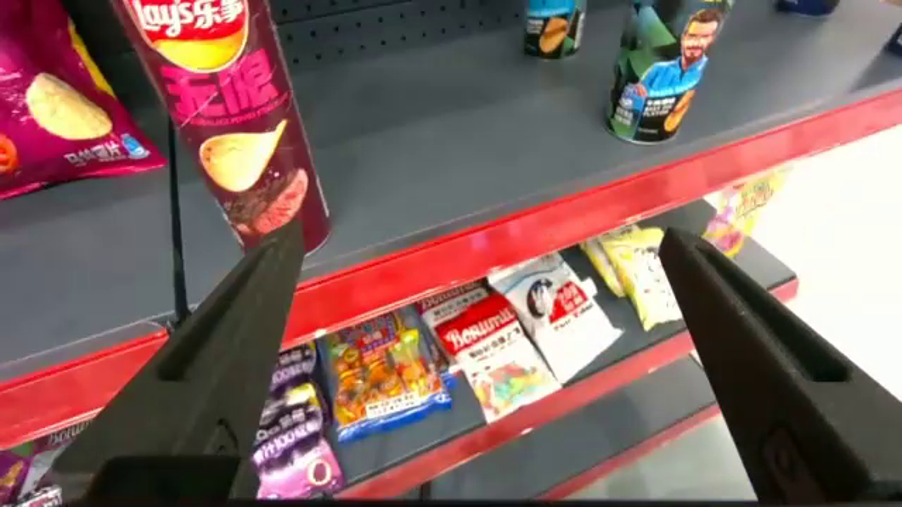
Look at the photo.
The red-and-white packet @ <484, 338> lies at roughly sixty-nine centimetres from the camera.
The maroon can @ <205, 41> has a depth from the camera of twenty centimetres.
The true length of the red-and-white packet @ <484, 338>, not its pixel size, is sixteen centimetres.
